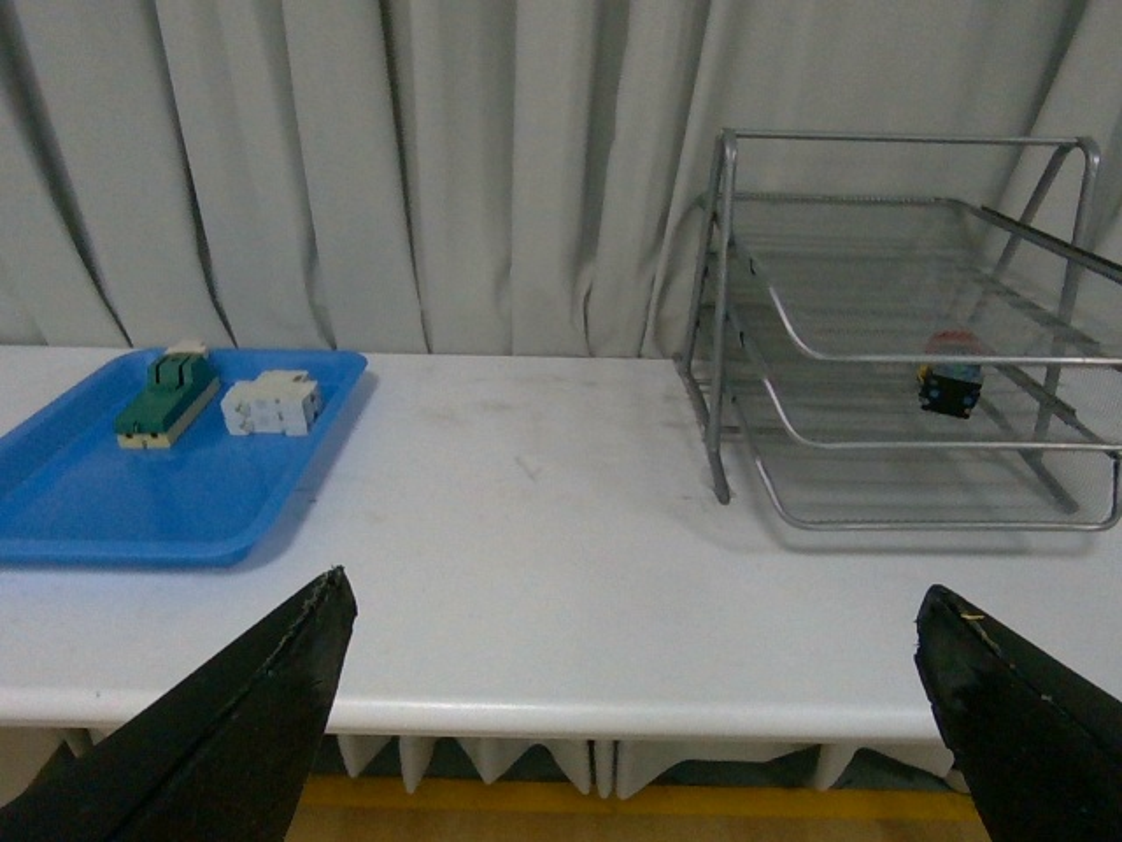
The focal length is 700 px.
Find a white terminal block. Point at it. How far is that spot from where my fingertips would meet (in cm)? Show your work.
Where the fingertips would meet: pixel (621, 579), depth ≈ 10.2 cm
White terminal block: pixel (274, 400), depth ≈ 61.6 cm
Ahead = object depth - fingertip depth = 61.6 - 10.2 = 51.4 cm
Right of the fingertips ≈ -26.1 cm
Down from the fingertips ≈ -4.8 cm
Distance = √(ahead² + right² + down²) = √(51.4² + (-26.1)² + (-4.8)²) = 57.8 cm
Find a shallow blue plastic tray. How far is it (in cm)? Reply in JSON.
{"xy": [106, 500], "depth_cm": 54.7}
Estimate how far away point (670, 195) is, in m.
0.66
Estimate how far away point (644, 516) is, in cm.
53.9
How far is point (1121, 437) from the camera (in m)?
0.59
